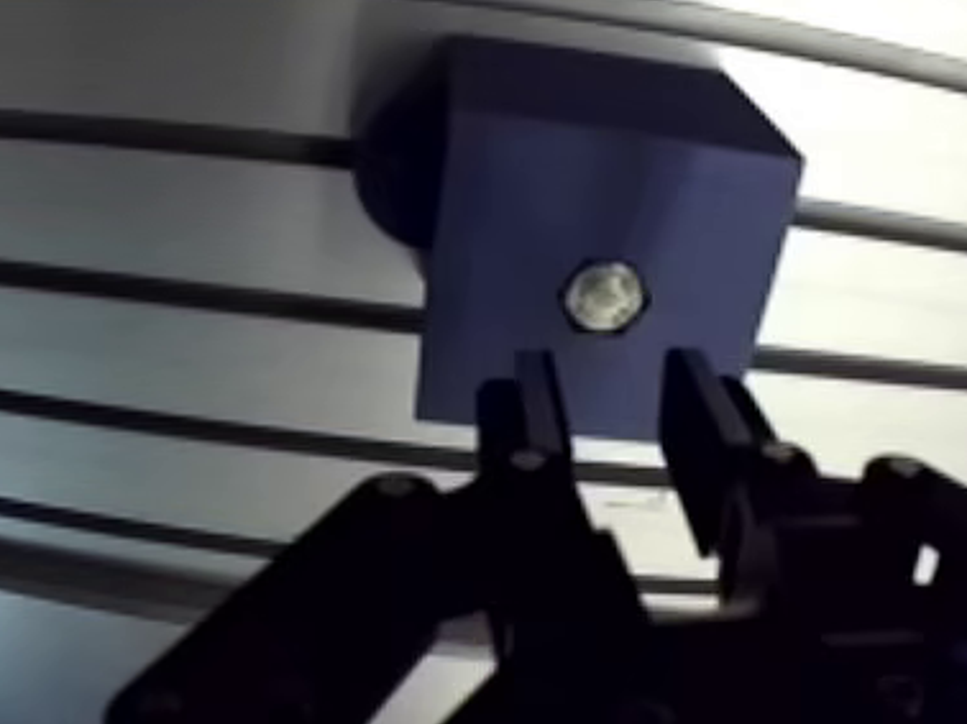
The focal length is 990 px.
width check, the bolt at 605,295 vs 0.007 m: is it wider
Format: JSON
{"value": true}
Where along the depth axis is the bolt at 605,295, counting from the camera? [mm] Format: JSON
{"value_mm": 208}
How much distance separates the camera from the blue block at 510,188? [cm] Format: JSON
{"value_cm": 19.7}
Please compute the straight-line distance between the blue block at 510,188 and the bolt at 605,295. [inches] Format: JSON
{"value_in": 1.3}
